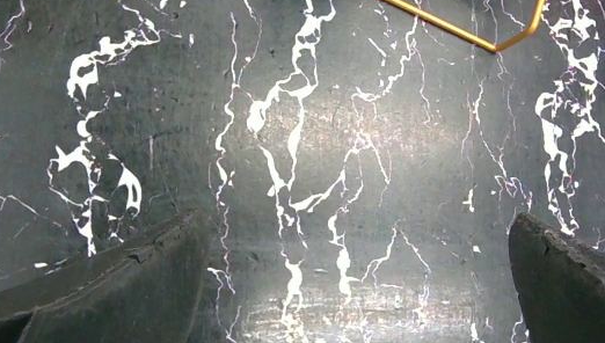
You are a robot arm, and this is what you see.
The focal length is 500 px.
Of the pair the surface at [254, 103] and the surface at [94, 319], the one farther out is the surface at [254, 103].
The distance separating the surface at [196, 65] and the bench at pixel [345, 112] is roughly 10.2 centimetres.
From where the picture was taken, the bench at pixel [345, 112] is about 34.1 centimetres away.
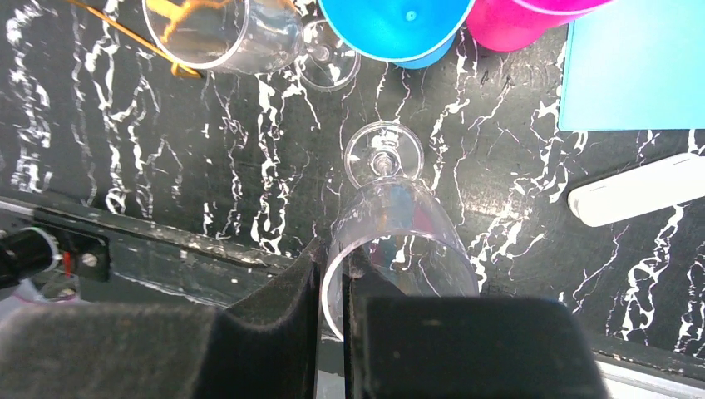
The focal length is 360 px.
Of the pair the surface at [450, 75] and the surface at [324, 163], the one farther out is the surface at [324, 163].
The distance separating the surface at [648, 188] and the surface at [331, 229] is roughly 29.5 centimetres.
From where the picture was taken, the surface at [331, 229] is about 40.7 centimetres away.
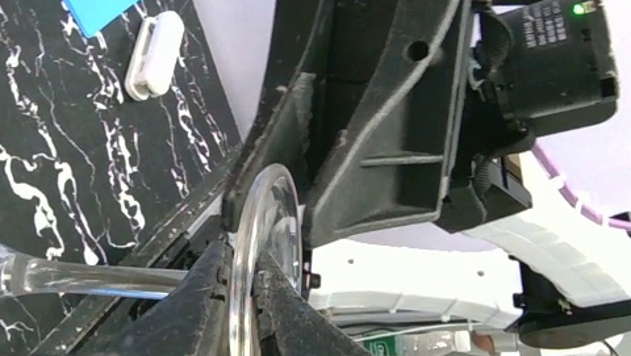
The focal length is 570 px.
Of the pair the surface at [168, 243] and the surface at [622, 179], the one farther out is the surface at [622, 179].
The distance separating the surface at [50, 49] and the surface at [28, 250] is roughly 17.6 centimetres.
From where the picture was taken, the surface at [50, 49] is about 46.8 centimetres away.
